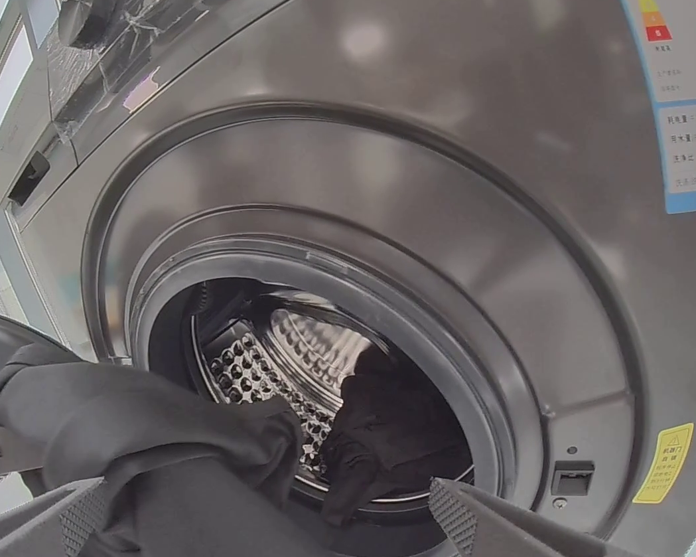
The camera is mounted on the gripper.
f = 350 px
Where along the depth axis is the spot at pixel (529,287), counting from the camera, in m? Its depth is about 0.140 meters.
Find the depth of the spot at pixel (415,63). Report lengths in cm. It's about 11.8 centimeters away.
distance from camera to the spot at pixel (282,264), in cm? 17.5 centimeters.
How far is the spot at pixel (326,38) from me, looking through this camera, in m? About 0.123 meters.
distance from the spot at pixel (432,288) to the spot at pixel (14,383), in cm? Approximately 19.7 centimeters.
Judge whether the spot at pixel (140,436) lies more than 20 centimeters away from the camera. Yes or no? no
